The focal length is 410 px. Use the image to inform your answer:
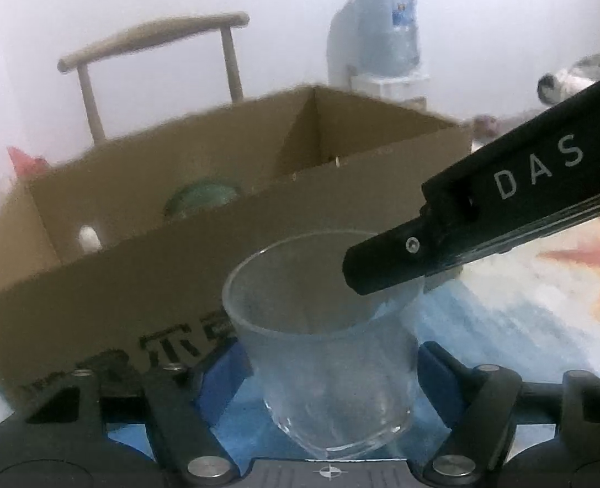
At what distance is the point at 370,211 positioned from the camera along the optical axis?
21.8cm

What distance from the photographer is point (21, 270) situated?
25.2cm

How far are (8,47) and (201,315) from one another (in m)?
1.696

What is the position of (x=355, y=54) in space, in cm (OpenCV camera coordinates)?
(23.2, -83.3, 167.5)

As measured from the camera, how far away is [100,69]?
139.2cm

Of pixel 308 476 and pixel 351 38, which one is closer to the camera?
pixel 308 476

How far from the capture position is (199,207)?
0.326m

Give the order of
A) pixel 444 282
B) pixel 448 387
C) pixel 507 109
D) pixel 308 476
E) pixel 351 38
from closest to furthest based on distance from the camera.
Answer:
1. pixel 308 476
2. pixel 448 387
3. pixel 444 282
4. pixel 351 38
5. pixel 507 109

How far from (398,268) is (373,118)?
23.4cm

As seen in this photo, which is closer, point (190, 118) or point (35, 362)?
point (35, 362)

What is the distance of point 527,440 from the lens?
0.159 m

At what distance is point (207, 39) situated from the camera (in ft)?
4.848

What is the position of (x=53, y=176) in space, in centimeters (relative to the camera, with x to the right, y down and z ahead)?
(-22.5, -6.1, 32.6)

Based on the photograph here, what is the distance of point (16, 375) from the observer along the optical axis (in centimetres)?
16.5

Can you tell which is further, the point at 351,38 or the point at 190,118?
the point at 351,38

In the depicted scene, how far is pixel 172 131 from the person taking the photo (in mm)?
362

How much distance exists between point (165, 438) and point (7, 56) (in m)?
1.791

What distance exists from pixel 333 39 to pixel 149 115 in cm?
83.1

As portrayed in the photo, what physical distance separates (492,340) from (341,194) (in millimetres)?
131

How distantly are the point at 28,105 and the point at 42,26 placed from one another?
321mm

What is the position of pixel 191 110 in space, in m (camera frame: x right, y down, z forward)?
(-0.447, -0.544, 1.595)

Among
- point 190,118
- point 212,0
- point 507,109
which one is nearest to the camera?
point 190,118

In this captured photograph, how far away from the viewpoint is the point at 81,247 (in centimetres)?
35.7
